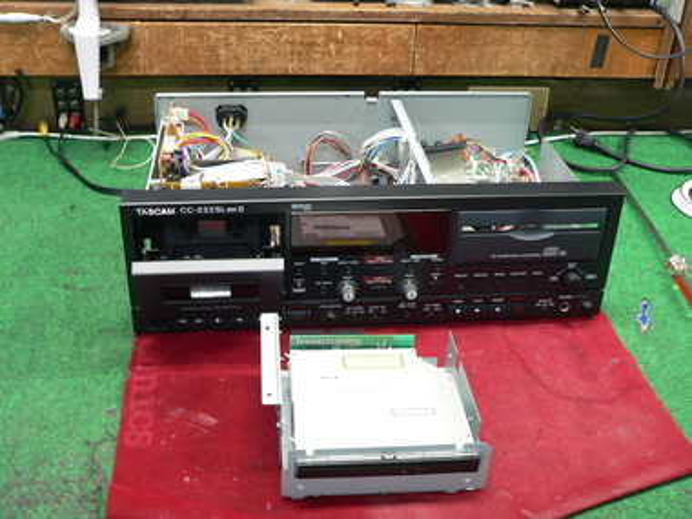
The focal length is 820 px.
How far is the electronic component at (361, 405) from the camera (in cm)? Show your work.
Edge pixels: (260, 402), (476, 404)
True size ≈ 16.9 cm
Size in the image = √((476 - 260)² + (404 - 402)²) = 216 px
Depth = focal length × true size / size in the image = 820 × 16.9 / 216 = 64.2 cm
